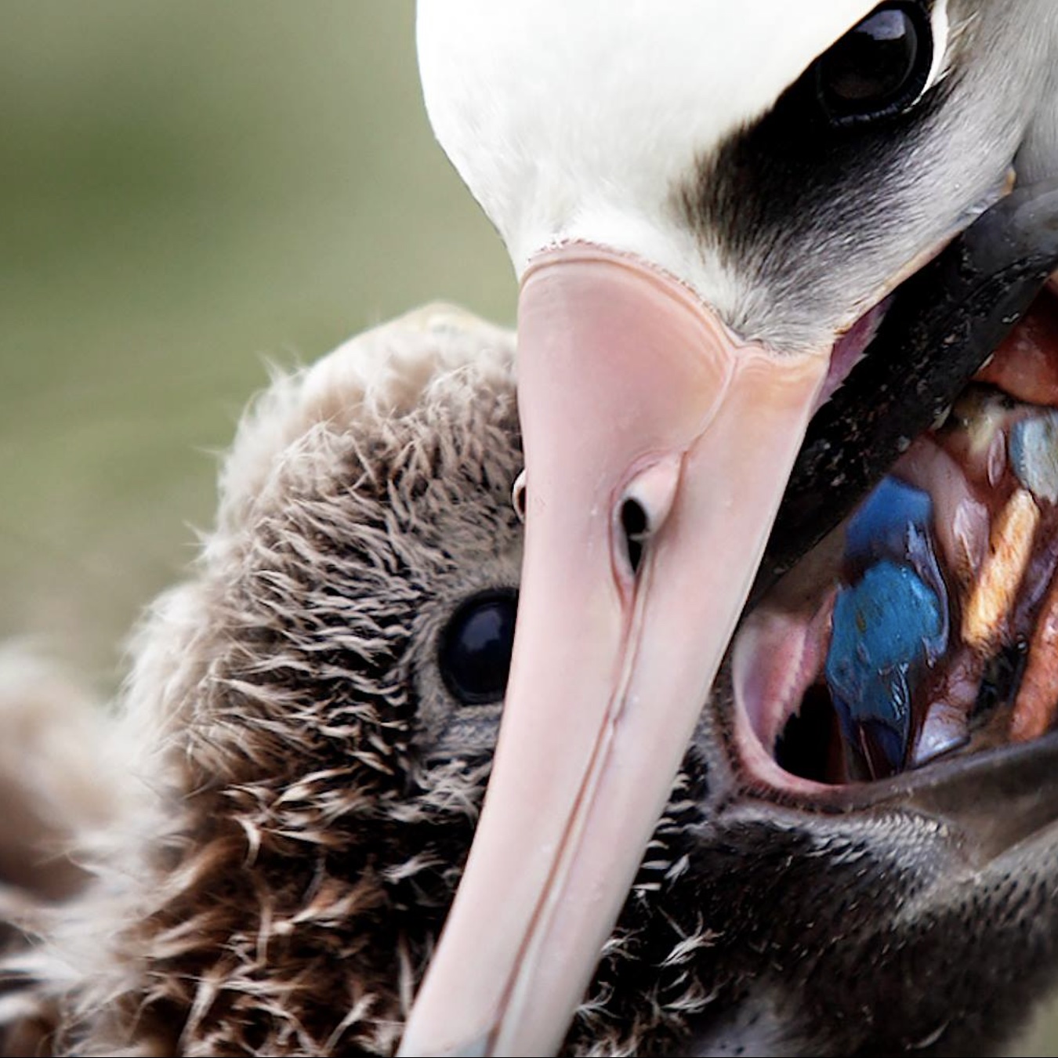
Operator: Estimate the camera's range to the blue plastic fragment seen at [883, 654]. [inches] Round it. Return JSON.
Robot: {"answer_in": 14}
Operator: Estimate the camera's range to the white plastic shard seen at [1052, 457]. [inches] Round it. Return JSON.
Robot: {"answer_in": 15}
